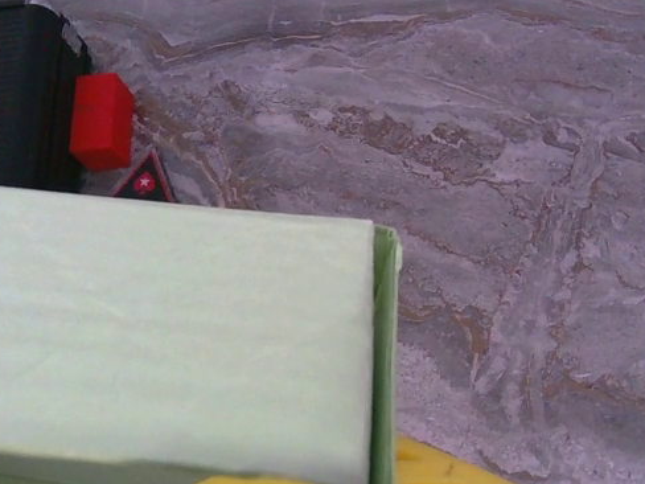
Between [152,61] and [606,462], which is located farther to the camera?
[152,61]

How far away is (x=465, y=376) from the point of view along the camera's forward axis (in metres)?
0.306

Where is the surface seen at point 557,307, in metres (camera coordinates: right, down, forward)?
(0.146, 0.041, 0.313)

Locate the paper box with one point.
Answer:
(142, 344)

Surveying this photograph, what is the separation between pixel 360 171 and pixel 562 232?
13.9cm

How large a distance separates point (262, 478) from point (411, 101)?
13.29 inches

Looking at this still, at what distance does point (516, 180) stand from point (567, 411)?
150 millimetres

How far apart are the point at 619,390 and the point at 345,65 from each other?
28.5cm

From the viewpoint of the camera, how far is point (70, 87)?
1.196 ft

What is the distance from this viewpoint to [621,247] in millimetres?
320

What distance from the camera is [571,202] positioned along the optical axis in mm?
333

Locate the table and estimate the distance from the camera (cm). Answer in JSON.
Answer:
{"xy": [576, 210], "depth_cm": 33.1}

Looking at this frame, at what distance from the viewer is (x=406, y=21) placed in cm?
39.4

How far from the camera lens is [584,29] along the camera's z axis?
1.229ft

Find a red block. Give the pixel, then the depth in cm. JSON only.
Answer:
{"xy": [102, 119], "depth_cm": 36.0}

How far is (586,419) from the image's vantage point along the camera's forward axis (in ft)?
0.953

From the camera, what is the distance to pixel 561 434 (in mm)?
289

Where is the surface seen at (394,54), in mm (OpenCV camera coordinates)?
(53, -138, 385)

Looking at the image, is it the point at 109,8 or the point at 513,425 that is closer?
the point at 513,425

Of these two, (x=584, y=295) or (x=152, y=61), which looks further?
(x=152, y=61)
